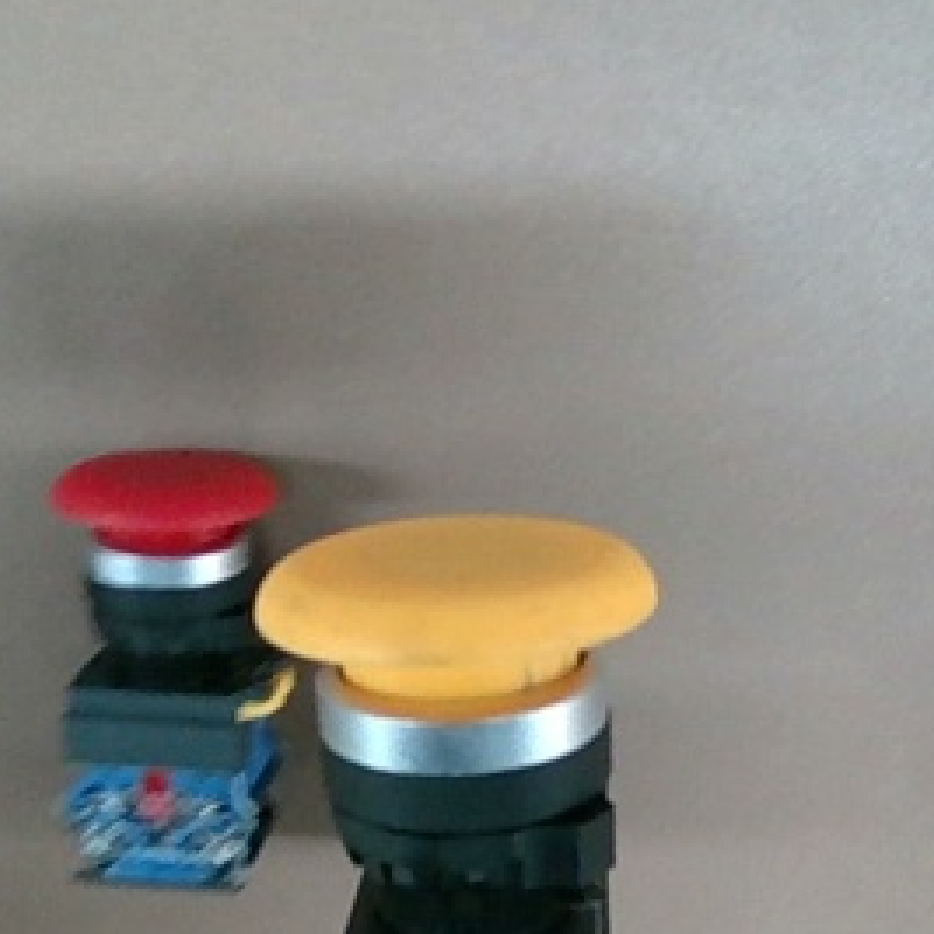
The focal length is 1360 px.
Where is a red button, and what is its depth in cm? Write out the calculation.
Location: (141, 501)
Opposite edges: (54, 501), (274, 501)
Apparent size = 274 - 54 = 220 px
Actual size: about 3.8 cm
Distance = focal length * actual size / apparent size = 1360 * 3.8 / 220 = 23.5 cm
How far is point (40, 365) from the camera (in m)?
0.26
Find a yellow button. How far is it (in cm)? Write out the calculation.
Location: (439, 606)
Opposite edges: (257, 608), (652, 608)
Apparent size = 652 - 257 = 395 px
Actual size: about 3.8 cm
Distance = focal length * actual size / apparent size = 1360 * 3.8 / 395 = 13.1 cm
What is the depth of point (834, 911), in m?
0.28
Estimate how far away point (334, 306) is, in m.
0.25
